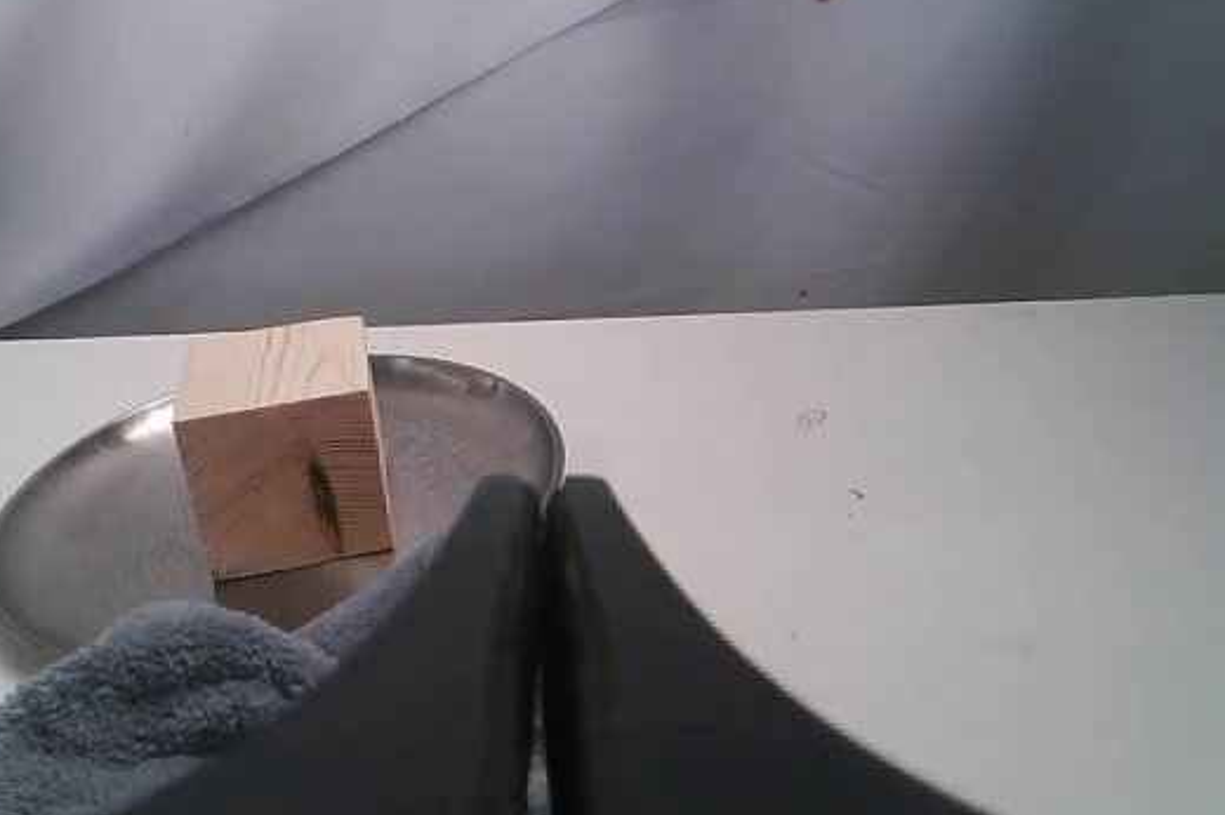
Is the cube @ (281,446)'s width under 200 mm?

yes

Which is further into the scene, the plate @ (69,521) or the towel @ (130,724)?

The plate is the more distant one.

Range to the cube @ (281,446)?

48.4 cm from the camera.

